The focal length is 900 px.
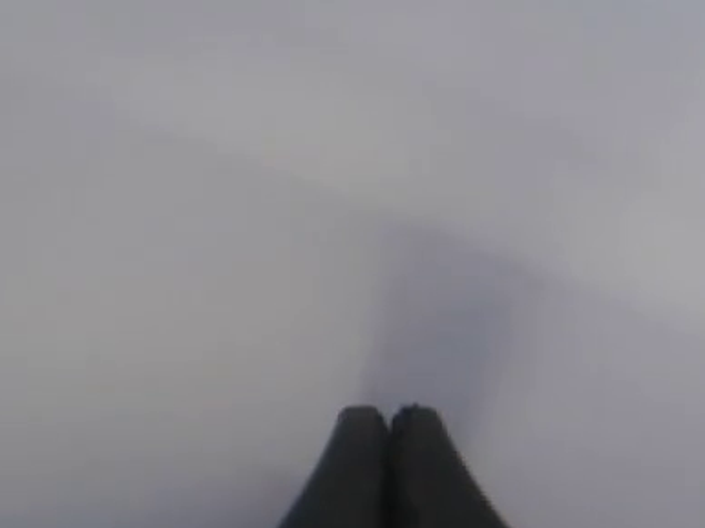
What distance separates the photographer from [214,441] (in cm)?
12.5

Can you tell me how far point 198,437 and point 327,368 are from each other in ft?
0.067

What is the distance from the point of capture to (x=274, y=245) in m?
0.133

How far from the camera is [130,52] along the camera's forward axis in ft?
0.445

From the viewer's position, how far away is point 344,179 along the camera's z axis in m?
0.138

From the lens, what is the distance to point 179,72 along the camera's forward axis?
0.448ft

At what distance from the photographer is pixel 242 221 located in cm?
13.3

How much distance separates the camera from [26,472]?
0.120 metres

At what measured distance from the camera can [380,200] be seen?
139mm

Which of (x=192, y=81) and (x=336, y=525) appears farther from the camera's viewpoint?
(x=192, y=81)

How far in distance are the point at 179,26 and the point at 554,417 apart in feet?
0.272

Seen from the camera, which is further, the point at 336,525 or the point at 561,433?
the point at 561,433

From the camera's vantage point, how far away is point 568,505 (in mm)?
134

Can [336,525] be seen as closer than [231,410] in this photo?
Yes

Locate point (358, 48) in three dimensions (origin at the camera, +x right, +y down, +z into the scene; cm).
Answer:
(0.1, -3.5, 14.4)

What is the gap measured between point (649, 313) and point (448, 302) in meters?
0.034

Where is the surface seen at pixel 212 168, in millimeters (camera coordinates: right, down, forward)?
(-21, -14, 134)

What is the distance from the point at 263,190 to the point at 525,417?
52 mm

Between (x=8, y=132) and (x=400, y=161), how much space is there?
5.8cm

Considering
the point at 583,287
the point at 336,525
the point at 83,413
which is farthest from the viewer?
the point at 583,287

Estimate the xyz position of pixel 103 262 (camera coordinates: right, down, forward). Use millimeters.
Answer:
(-35, 0, 128)

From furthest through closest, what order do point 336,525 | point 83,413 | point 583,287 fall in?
point 583,287 > point 83,413 > point 336,525

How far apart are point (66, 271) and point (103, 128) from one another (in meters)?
0.022
